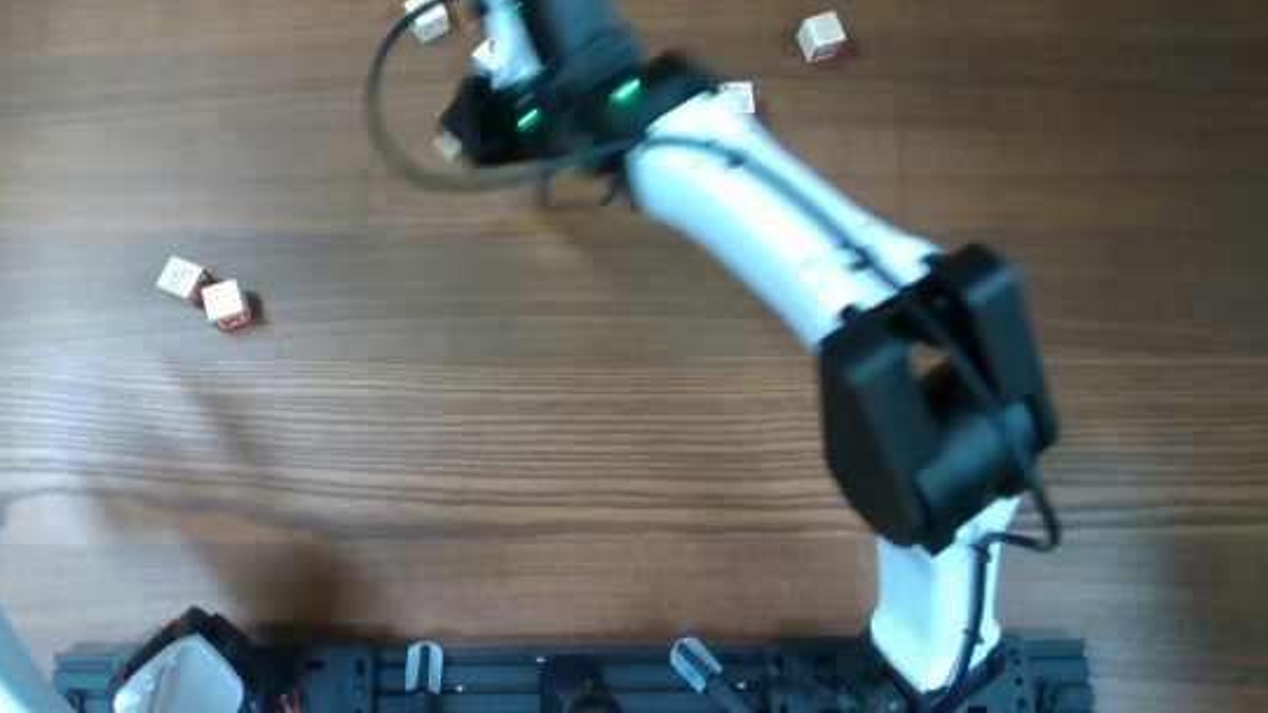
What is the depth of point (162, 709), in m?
0.57
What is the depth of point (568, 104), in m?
0.70
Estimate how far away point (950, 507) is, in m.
0.50
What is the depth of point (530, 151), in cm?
77.1
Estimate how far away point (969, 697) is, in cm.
69.0
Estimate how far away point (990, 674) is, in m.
0.68
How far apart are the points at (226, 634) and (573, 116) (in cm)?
40.6
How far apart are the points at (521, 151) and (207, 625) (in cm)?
39.0
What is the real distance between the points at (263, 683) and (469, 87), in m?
0.44
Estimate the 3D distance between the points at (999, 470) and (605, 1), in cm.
34.5
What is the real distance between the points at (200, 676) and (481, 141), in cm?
39.2
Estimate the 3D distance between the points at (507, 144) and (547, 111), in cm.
6.0
